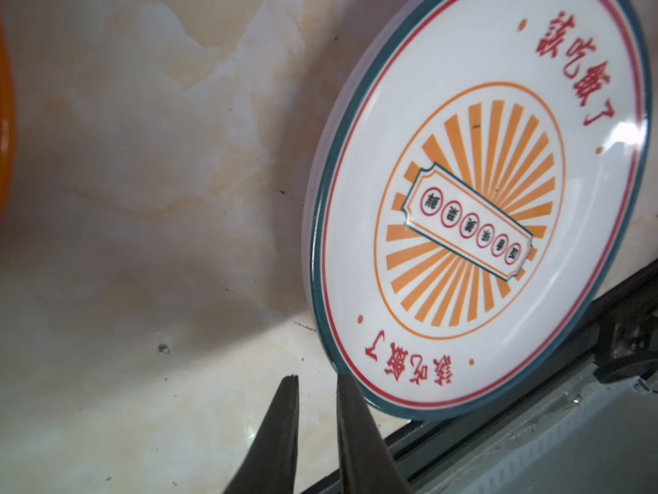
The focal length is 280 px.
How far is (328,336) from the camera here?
0.104 metres

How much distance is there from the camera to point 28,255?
3.07 inches

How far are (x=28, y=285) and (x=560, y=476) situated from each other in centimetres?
42.7

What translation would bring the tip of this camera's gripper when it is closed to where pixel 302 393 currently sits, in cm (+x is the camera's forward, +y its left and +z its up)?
(4.1, 0.7, -1.9)

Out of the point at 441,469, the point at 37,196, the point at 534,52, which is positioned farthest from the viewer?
the point at 441,469

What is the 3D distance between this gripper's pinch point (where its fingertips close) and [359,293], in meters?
0.039

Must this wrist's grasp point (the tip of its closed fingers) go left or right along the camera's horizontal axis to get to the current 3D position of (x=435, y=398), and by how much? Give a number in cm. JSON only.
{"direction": "right", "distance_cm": 5.9}

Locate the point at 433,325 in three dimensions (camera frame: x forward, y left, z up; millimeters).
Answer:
(140, -51, -36)

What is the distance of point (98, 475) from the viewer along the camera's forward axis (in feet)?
0.356

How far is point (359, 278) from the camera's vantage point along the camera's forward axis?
0.111 meters

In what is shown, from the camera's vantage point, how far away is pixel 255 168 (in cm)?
9.6

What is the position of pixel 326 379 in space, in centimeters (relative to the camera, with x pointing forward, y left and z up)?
(14.0, 0.2, -6.2)

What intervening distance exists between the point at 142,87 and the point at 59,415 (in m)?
0.111

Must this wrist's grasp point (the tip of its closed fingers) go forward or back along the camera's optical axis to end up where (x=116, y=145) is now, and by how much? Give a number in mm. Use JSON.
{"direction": "back", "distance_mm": 17}

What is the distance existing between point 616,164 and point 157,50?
20.7 centimetres

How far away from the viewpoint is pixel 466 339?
0.152 m

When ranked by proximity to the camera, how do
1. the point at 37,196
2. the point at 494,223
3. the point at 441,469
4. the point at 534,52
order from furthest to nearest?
1. the point at 441,469
2. the point at 494,223
3. the point at 534,52
4. the point at 37,196

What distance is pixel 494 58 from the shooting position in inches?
4.13

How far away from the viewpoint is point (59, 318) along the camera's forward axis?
0.086 meters

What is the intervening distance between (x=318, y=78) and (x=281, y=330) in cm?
9.5

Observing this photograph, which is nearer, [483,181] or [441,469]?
[483,181]

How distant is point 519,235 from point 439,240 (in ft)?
0.170

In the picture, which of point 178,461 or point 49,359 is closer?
point 49,359

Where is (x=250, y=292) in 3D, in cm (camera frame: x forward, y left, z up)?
(11.0, 3.2, -1.7)

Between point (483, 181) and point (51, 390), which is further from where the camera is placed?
point (483, 181)

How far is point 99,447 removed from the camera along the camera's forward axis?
0.345ft

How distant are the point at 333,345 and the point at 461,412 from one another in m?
0.093
